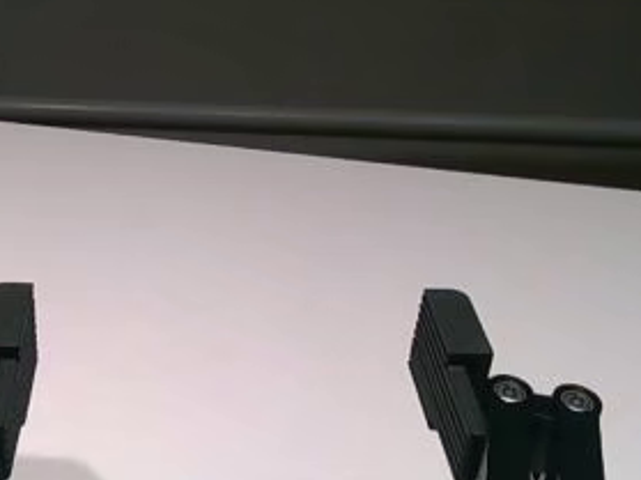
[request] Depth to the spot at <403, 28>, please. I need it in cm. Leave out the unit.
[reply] 94
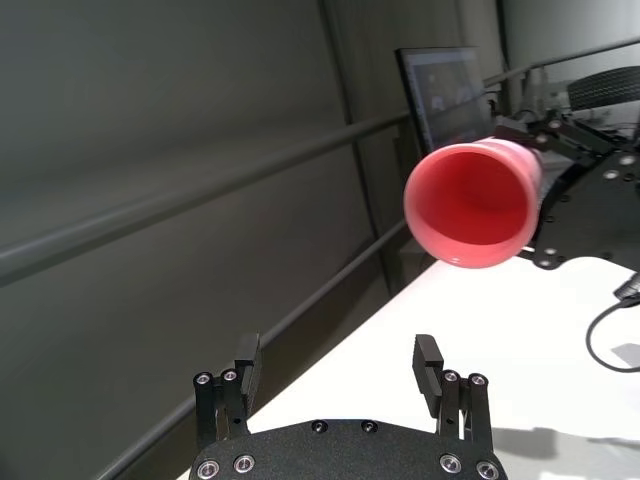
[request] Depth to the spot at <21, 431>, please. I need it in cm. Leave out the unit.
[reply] 65
